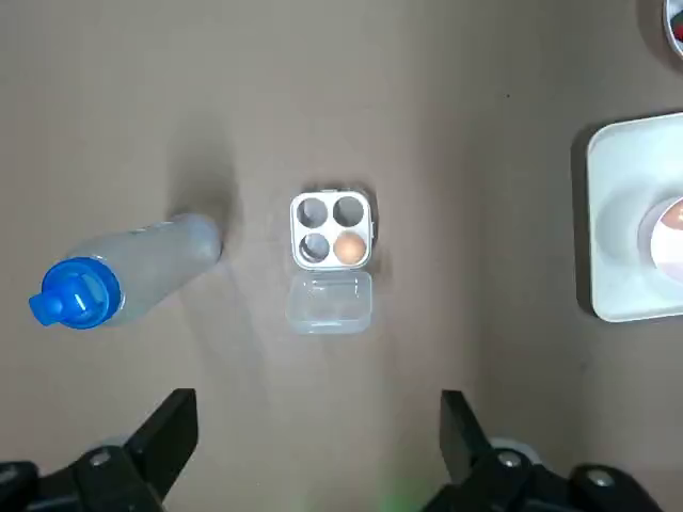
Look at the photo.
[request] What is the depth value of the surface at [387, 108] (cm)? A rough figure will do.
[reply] Estimated at 53 cm.
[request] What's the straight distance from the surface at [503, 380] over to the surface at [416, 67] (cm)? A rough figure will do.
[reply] Best guess: 45 cm.
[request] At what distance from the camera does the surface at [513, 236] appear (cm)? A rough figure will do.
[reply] That's 56 cm.
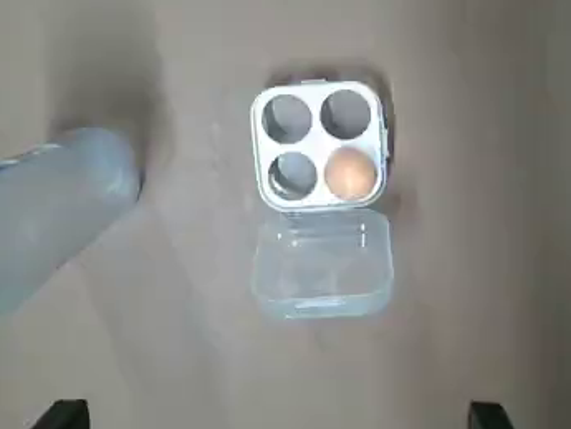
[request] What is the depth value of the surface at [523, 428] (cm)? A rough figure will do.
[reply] Estimated at 59 cm.
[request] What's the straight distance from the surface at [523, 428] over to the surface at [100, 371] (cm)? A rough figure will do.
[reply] Best guess: 40 cm.
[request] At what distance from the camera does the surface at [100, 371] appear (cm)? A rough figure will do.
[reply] That's 62 cm.
